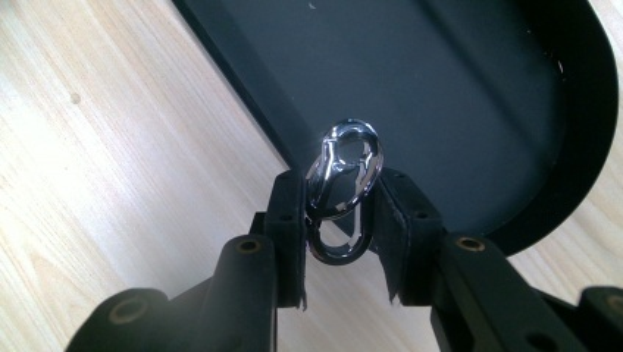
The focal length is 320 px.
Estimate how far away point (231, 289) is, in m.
0.058
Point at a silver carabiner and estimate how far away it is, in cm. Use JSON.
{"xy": [351, 131], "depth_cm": 10.6}
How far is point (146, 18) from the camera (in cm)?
18.0
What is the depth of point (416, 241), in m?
0.075
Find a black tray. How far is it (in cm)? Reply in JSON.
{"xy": [476, 79], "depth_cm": 17.7}
